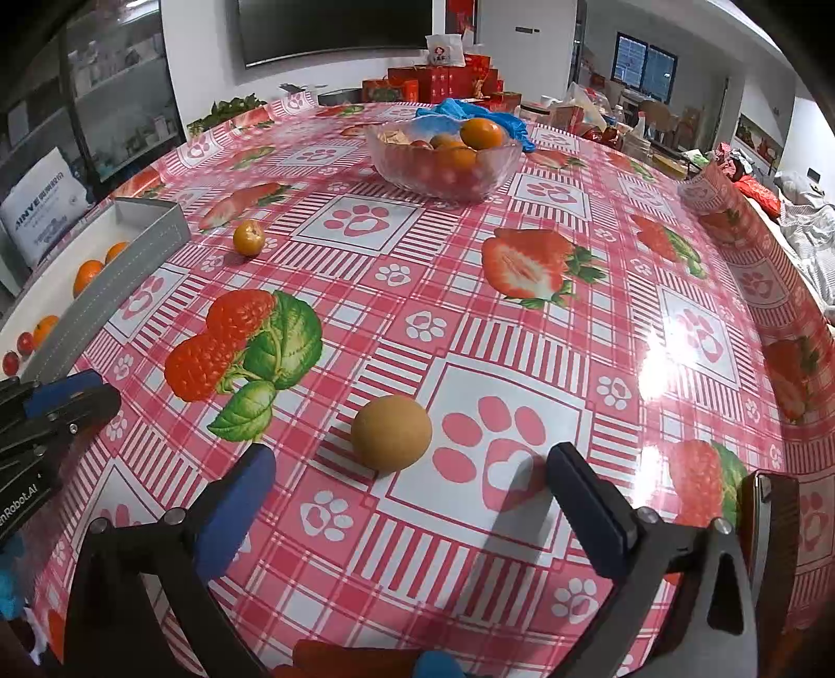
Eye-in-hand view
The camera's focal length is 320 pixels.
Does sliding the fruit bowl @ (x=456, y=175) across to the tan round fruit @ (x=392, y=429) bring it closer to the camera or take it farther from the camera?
closer

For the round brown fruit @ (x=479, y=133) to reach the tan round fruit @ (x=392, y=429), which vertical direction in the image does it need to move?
down

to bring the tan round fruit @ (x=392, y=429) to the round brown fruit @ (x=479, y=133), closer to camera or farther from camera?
farther

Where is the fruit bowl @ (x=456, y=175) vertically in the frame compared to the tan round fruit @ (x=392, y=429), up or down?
up

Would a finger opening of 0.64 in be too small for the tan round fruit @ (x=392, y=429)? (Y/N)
Y

